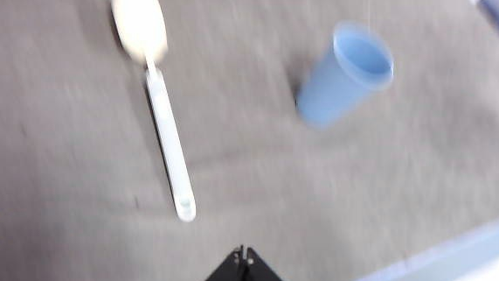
The cup, the handle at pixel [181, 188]: which is nearer to the fingertips?

The handle.

